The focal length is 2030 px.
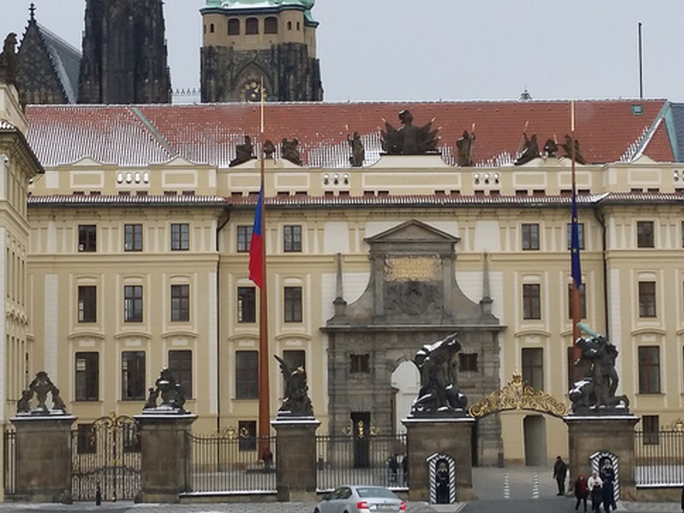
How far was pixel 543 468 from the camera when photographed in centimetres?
6988

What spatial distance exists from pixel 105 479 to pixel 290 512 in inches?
384

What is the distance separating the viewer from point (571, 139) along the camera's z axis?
70.0 meters

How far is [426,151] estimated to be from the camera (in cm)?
7471

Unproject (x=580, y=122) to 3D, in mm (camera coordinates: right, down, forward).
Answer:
(9253, -5217, 78939)

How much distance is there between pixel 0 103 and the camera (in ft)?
183

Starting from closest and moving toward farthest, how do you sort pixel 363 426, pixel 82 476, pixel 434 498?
pixel 434 498 → pixel 82 476 → pixel 363 426

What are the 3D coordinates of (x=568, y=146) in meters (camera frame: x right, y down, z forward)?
(8.40, -4.08, 75.20)

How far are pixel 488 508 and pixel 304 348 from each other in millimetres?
27104

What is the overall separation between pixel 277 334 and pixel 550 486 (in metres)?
16.8

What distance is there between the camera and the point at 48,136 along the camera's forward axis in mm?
77473

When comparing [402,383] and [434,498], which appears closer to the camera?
[434,498]

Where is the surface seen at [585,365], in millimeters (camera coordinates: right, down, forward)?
(6093, 2719, 50834)

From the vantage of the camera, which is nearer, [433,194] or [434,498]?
[434,498]

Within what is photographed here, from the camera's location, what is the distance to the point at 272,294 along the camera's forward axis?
2890 inches

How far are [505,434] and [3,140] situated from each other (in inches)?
940

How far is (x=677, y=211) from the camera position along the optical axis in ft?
239

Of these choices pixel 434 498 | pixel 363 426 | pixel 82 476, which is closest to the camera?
pixel 434 498

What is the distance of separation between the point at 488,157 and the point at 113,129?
14.5 metres

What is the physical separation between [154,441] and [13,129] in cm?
1098

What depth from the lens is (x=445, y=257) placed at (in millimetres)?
73437

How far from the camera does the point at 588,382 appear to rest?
163 feet
